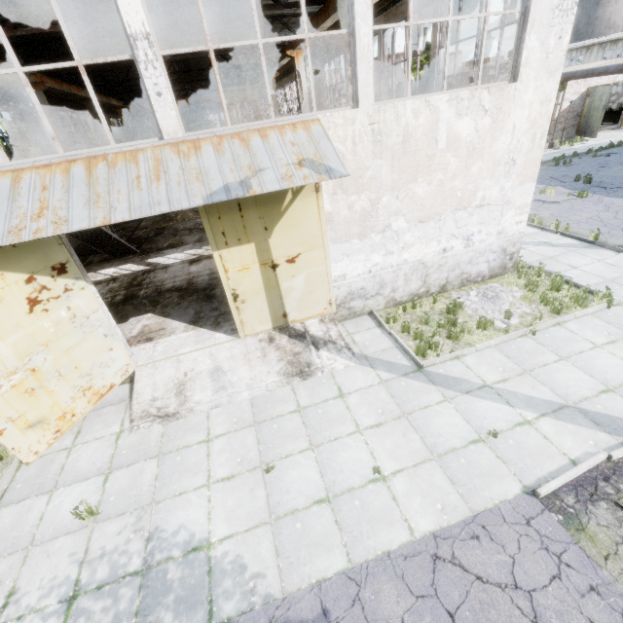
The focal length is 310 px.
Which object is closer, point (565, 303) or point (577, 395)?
point (577, 395)

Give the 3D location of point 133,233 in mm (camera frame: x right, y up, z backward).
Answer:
(-11647, 5137, -20422)

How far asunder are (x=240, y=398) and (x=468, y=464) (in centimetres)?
486

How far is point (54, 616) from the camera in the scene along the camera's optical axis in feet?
14.4

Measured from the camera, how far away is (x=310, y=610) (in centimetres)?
408

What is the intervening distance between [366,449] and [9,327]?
691cm

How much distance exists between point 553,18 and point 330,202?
6.36 meters

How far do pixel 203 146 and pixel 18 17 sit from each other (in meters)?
9.58

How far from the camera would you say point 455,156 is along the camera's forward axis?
791 cm

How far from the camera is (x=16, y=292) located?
5699mm

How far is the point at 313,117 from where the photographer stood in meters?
6.54

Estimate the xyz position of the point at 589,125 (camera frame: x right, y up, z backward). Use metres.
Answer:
(25.02, 16.78, -28.05)

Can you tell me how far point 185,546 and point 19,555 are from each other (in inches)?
112

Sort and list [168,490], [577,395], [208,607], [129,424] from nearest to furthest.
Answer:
[208,607]
[168,490]
[577,395]
[129,424]

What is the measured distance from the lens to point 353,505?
508 centimetres

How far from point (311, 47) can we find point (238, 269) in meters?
22.0

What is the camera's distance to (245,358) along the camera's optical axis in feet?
27.0

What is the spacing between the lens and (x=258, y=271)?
7.91 meters

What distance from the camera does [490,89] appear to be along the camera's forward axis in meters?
7.35

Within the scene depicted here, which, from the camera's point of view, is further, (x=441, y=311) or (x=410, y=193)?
(x=441, y=311)

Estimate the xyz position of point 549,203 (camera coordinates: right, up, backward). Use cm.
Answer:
(1193, 539, -1561)

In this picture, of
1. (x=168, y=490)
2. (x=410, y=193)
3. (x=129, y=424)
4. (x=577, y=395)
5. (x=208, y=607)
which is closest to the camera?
(x=208, y=607)
